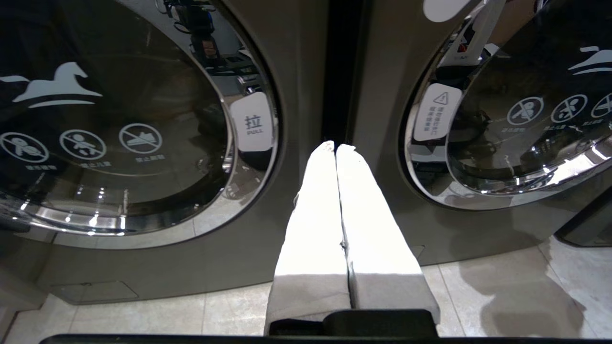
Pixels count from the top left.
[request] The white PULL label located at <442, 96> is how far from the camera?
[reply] 43.8 cm.
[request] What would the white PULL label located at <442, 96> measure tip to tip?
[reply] 9.0 cm.
